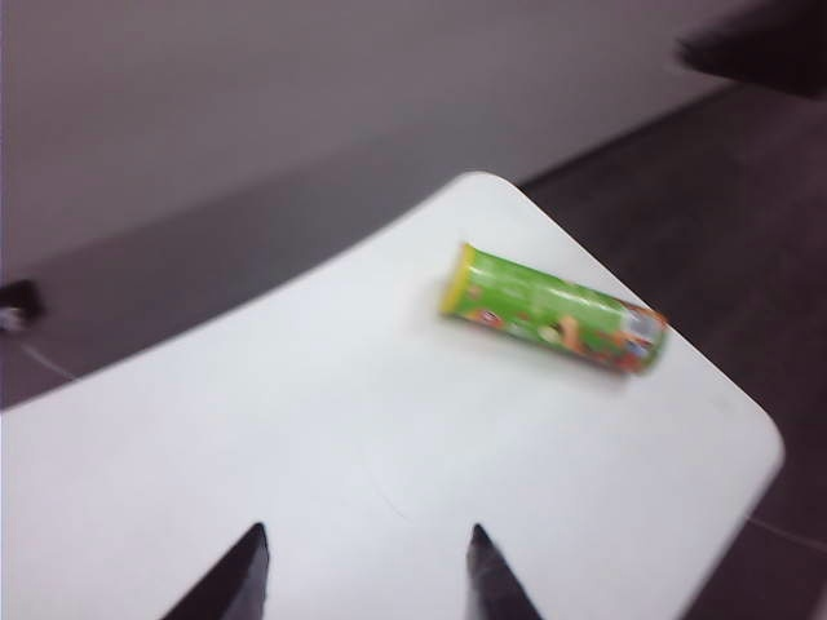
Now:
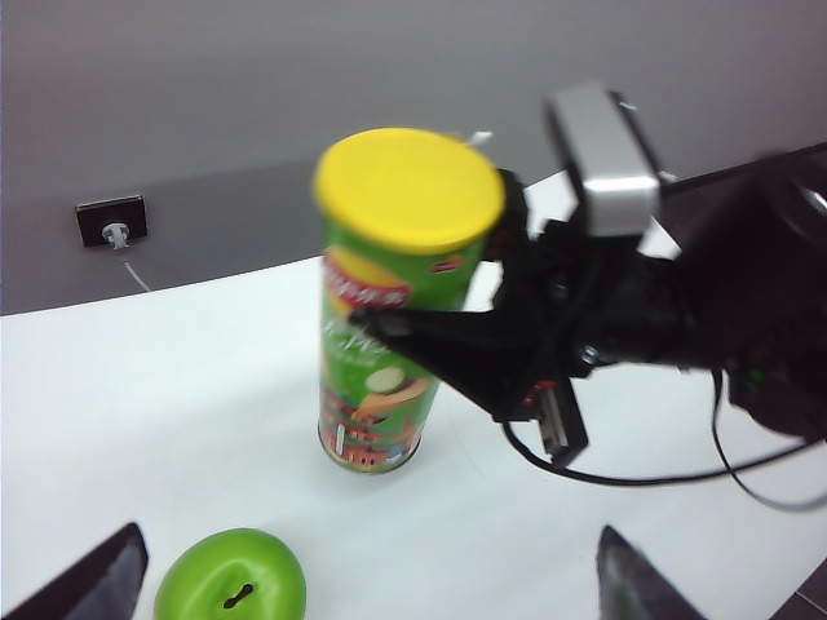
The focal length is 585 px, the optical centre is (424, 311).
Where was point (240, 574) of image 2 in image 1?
out of view
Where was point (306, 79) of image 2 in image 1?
[178, 127]
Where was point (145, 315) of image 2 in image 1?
[26, 429]
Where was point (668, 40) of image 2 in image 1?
[543, 21]
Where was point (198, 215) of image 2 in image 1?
[95, 280]
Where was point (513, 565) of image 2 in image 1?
[447, 601]
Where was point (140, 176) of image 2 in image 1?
[21, 256]
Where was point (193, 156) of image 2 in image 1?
[74, 226]
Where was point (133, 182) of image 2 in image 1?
[16, 264]
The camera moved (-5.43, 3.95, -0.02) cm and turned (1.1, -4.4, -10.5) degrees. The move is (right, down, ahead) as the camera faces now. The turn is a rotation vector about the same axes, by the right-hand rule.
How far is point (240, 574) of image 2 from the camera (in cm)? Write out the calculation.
Same point in image 1: out of view, so can't triangulate
Estimated depth: about 31.6 cm
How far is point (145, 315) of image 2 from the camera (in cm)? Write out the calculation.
Same point in image 1: (26, 429)
Lens distortion: small
Without the rotation = (26, 429) rotated by (-1.1, 4.4, 10.5) degrees = (73, 367)
Disparity in x = 73 - 145 = -72 px
Pixels from centre = 73 - 424 = -351 px
Depth = (focal length * move right - pixels from centre * move ahead) / disparity = (585 * (-5.43) - (-351) * (-0.02)) / (-72) = (-3176.55 - 7.02) / (-72) = -3183.57 / (-72) = 44.2 cm
